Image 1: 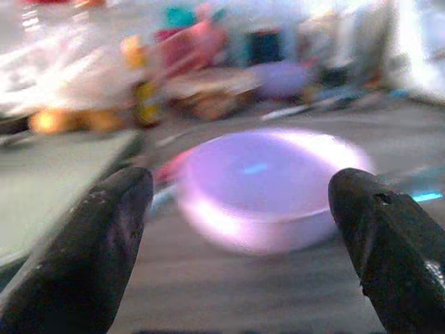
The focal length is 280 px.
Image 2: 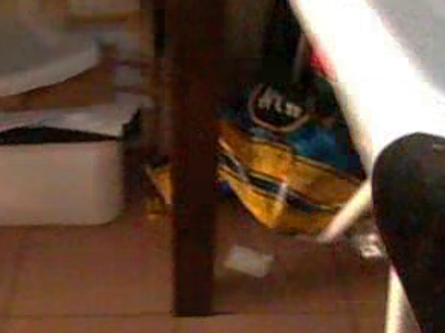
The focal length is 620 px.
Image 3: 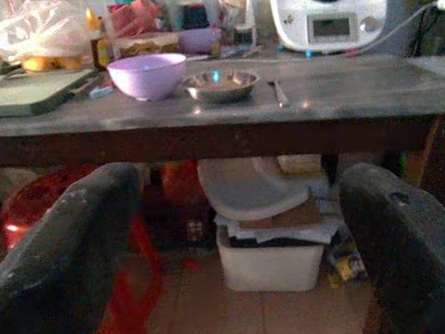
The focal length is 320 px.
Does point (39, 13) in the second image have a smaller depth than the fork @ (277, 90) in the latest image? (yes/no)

No.

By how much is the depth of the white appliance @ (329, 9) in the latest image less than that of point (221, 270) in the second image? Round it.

0.22 m.

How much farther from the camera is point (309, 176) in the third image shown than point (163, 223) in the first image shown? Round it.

0.77 m.

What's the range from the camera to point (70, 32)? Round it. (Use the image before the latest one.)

~1.05 m.

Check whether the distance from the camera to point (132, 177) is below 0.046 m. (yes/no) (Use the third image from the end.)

No.

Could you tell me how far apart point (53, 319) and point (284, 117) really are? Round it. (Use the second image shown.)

~0.47 m.

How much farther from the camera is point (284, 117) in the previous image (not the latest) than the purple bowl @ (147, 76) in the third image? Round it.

0.45 m.

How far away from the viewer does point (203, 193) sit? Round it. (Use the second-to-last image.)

~0.82 m.

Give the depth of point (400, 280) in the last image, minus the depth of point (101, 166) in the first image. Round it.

-0.28 m.

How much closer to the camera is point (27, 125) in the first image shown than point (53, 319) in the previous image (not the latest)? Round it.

0.46 m.

